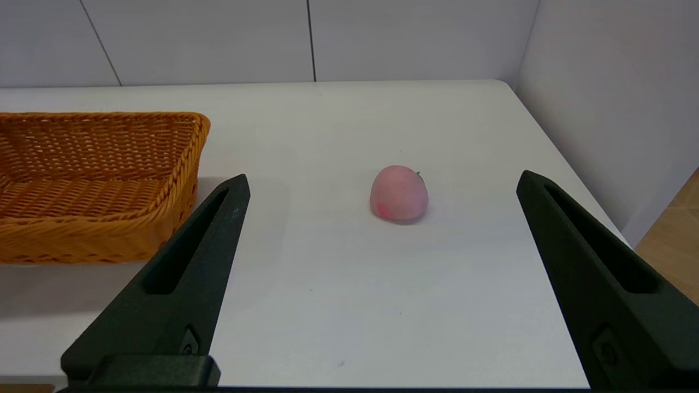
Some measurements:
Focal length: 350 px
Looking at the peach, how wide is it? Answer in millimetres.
About 65mm.
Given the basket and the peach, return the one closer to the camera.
The peach is closer.
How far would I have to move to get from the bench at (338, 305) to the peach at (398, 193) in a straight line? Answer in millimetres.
Looks like 133mm.
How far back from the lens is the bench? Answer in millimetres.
Somewhere near 324mm.
